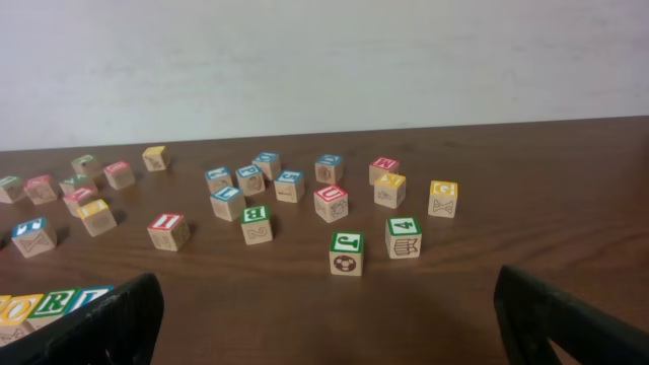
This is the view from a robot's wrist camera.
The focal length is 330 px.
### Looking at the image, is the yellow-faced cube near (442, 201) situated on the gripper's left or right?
right

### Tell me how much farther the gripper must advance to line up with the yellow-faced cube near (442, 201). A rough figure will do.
10 in

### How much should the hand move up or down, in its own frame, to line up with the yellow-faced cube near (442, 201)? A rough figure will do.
4 in down

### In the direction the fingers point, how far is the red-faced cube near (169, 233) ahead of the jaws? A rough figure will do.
9 in

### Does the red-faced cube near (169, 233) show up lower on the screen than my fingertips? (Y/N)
N

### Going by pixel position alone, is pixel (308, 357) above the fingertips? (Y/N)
N

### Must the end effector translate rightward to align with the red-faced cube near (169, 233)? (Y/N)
N

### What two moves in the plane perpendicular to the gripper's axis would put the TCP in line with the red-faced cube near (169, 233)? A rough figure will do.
7 in left, then 5 in down

